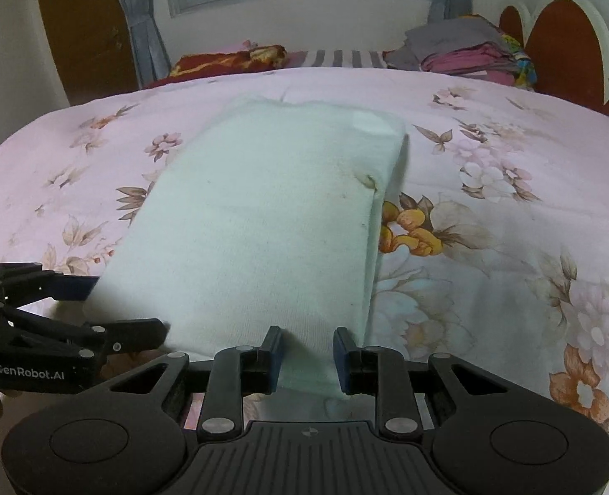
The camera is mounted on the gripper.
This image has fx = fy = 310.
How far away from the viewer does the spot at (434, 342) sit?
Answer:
It's about 15.4 cm away.
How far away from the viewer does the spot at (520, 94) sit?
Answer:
It's about 39.5 cm away.
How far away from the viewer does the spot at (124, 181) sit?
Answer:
It's about 28.3 cm away.
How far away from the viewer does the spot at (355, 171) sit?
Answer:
It's about 18.5 cm away.
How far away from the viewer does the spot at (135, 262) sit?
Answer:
It's about 16.7 cm away.
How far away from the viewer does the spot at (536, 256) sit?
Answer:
It's about 18.4 cm away.
